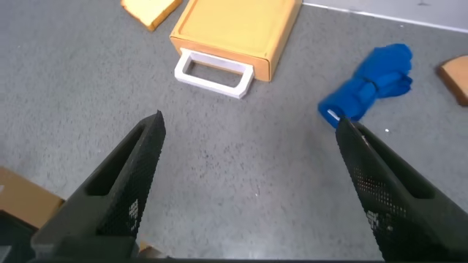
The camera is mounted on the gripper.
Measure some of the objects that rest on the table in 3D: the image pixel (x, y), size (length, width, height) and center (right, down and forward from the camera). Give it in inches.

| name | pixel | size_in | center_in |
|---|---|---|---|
| blue cloth bundle | [384, 73] | [6.5, 3.2, 2.2] | [8.8, -2.9, 15.7] |

